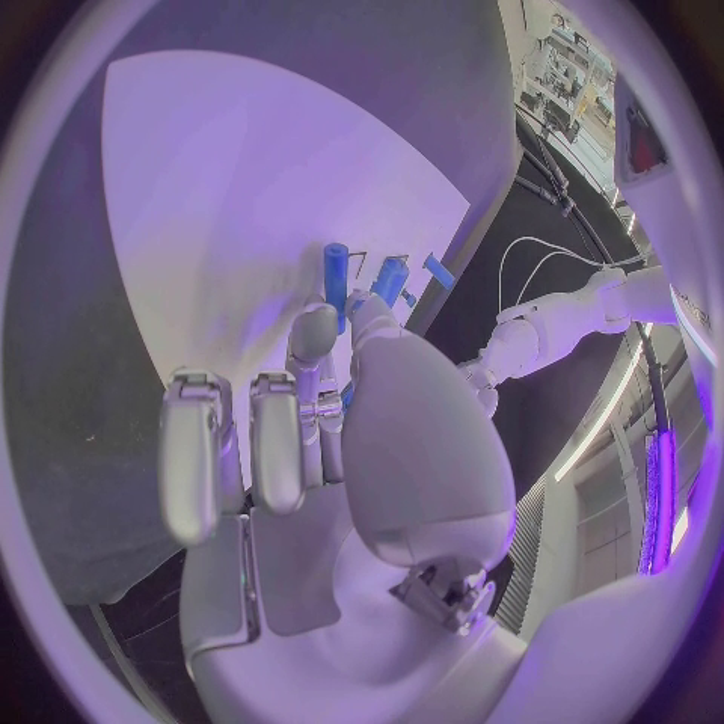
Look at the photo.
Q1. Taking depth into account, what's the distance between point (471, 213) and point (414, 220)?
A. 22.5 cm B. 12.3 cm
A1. A

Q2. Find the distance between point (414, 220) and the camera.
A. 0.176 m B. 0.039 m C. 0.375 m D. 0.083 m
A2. A

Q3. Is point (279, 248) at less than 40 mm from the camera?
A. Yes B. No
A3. B

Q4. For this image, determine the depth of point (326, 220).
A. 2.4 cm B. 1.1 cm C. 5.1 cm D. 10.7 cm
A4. D

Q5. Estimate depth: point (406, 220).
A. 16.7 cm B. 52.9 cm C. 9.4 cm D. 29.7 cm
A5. A

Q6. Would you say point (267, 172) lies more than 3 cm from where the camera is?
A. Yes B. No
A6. A

